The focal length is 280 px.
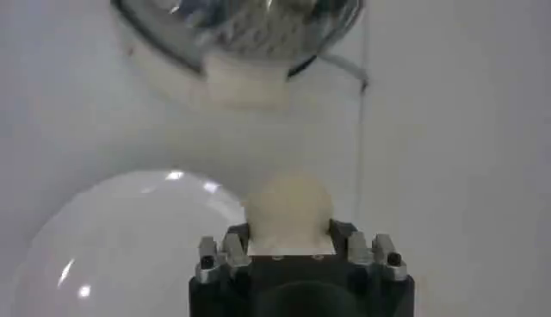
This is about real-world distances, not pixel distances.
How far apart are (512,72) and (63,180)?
1.11m

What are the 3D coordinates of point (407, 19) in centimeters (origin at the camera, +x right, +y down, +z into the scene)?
(31.2, -34.3, 66.7)

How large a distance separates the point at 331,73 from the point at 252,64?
330 millimetres

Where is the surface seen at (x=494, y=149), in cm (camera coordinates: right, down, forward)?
(57.8, -3.5, 73.9)

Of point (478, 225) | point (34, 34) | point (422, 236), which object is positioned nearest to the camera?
point (34, 34)

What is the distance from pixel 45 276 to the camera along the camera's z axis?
1.092ft

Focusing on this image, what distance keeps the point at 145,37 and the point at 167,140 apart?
0.565ft

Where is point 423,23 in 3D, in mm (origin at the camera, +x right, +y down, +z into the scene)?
(363, -345, 692)

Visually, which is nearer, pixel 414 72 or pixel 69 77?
pixel 69 77

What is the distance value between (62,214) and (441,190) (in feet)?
2.32

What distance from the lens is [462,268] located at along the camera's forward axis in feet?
2.10

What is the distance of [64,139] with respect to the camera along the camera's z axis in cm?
36.7

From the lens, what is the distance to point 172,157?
419 millimetres

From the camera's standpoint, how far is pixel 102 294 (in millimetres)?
360

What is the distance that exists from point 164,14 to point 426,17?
70.2 centimetres

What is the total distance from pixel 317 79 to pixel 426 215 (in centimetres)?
38.1

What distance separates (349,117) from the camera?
56.3 cm

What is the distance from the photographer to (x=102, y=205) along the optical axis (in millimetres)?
363

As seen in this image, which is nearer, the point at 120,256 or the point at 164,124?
the point at 120,256

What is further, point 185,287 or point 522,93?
point 522,93

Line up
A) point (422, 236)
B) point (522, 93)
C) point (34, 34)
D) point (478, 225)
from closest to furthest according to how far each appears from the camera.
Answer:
point (34, 34) < point (422, 236) < point (478, 225) < point (522, 93)

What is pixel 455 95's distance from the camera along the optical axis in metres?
0.71

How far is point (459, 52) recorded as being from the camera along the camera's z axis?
73.3cm
